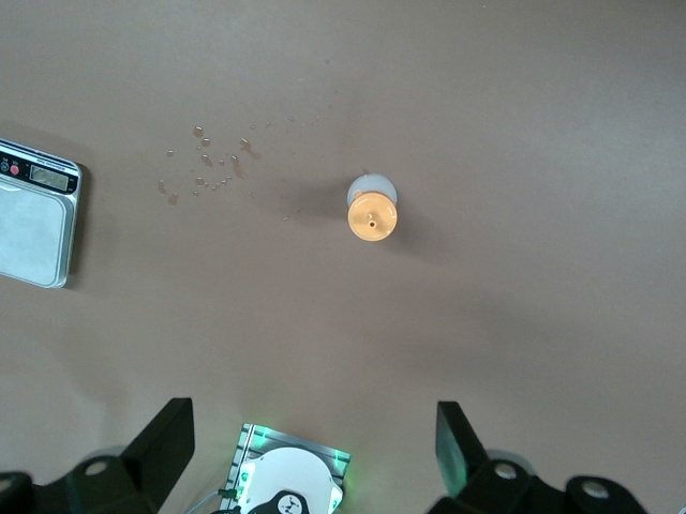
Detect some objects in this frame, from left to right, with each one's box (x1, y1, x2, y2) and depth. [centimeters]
silver digital scale: [0, 138, 83, 288], 59.3 cm
silver metal plate: [0, 178, 73, 288], 60.0 cm
silver metal plate: [220, 424, 351, 510], 72.6 cm

